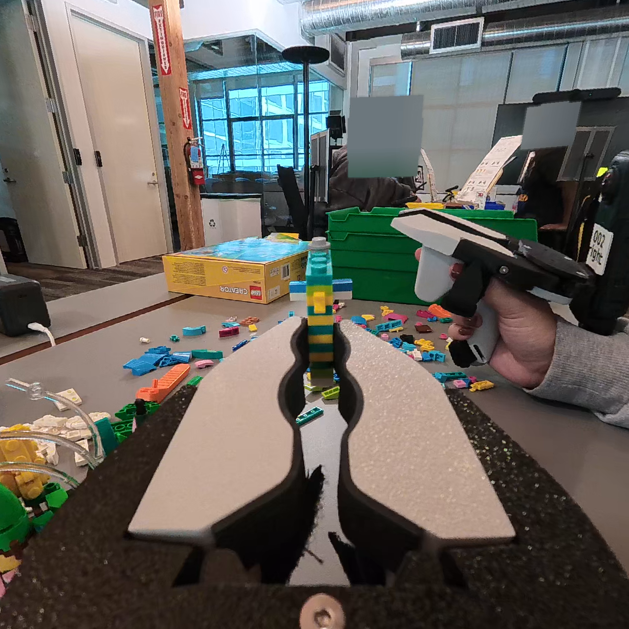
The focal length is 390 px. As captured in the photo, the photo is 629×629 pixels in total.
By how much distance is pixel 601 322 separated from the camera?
0.953ft

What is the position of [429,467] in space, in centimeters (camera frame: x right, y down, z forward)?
(2.2, 3.0, 7.2)

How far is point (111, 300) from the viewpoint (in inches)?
23.70

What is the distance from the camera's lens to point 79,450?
18.4cm

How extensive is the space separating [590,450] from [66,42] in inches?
203.23

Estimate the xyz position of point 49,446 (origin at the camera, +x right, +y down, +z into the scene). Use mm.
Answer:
(-172, 87, 244)

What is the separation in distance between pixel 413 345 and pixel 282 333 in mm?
321

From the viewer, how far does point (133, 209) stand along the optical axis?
478.8 centimetres

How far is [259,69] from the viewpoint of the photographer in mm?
5026

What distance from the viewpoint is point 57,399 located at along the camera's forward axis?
0.743 feet

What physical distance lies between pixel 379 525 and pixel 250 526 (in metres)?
0.023

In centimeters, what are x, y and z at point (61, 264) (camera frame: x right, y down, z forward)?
(-285.7, -52.7, 447.1)

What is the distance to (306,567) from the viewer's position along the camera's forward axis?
16.9 cm

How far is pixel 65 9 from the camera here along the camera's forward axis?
12.798 ft

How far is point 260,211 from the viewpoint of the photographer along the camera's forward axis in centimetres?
501.8
